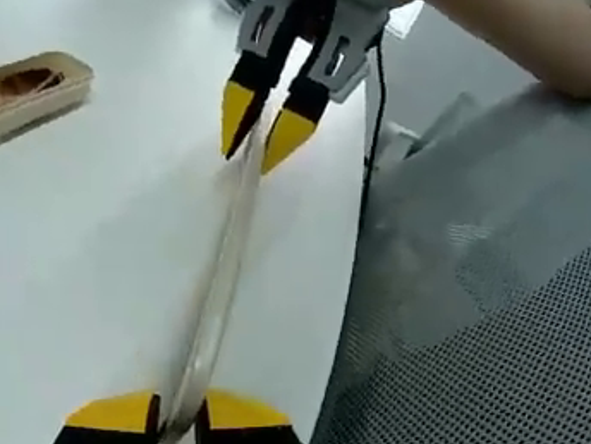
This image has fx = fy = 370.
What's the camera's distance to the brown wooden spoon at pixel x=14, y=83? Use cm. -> The brown wooden spoon at pixel x=14, y=83 sits about 17.7 cm away.
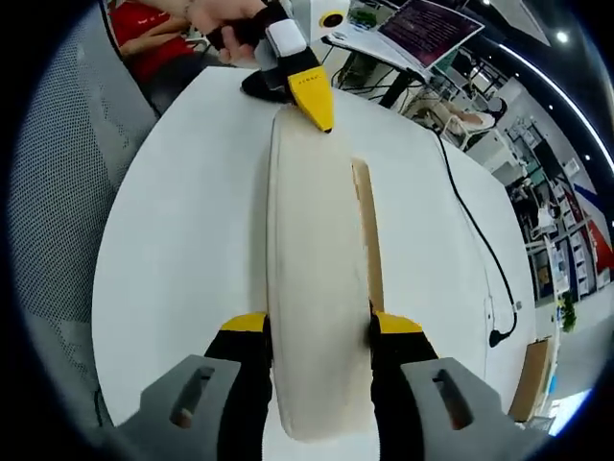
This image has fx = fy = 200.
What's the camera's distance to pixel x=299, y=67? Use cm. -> Pixel x=299, y=67 sits about 10.9 cm away.
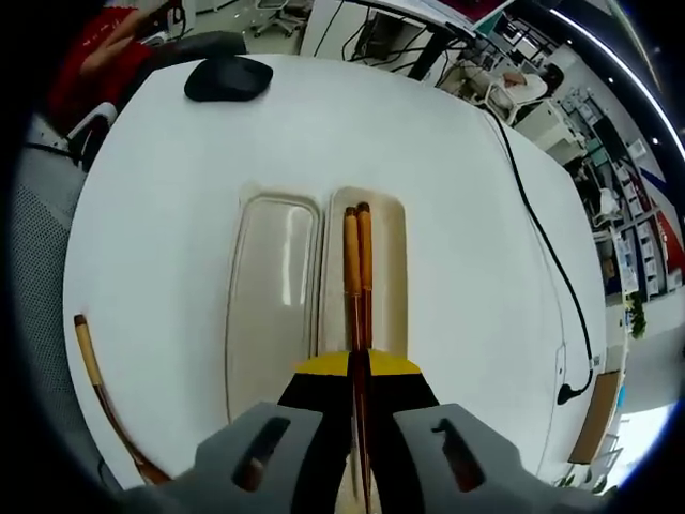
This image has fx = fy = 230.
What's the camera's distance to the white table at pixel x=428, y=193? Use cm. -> The white table at pixel x=428, y=193 sits about 19.7 cm away.
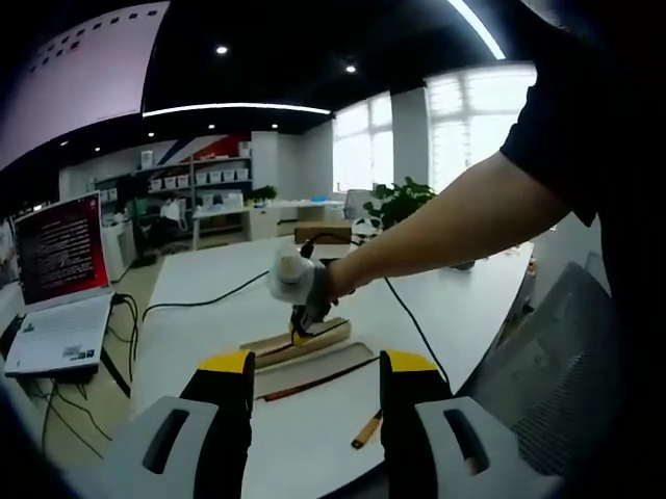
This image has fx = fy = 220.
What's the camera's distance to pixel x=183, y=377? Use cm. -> Pixel x=183, y=377 sits about 29.3 cm away.
